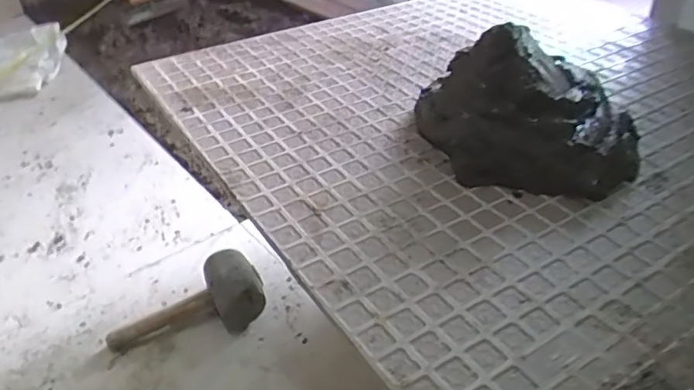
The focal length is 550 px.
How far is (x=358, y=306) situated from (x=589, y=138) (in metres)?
0.292

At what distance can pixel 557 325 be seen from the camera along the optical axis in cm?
41.4

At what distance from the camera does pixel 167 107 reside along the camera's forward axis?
709 millimetres

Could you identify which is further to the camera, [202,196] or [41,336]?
[202,196]

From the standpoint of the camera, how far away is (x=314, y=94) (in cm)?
72.7

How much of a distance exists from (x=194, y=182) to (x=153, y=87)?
1.354 feet

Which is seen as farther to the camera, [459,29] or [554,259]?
[459,29]

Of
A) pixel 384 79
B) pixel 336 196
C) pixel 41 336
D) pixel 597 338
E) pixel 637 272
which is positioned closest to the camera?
pixel 597 338

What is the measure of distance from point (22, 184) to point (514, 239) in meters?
1.088

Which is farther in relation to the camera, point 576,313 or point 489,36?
point 489,36

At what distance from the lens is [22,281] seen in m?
0.944

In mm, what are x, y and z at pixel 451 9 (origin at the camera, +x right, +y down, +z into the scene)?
(192, -339, 1008)

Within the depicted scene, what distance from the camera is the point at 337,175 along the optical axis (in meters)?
0.580

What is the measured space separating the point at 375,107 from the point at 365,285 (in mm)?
306

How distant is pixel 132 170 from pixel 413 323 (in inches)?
36.85

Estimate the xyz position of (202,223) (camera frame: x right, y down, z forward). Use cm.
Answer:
(-27.3, 5.3, 104.5)

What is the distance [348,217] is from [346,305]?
10.9 centimetres

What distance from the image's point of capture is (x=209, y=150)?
628mm

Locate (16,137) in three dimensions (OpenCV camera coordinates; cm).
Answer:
(-78.7, -13.7, 131.6)

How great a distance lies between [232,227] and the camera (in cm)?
102.8

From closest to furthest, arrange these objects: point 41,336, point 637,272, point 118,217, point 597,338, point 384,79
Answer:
point 597,338, point 637,272, point 384,79, point 41,336, point 118,217

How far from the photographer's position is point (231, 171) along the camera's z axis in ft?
1.928

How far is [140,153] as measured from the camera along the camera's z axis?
1240 millimetres
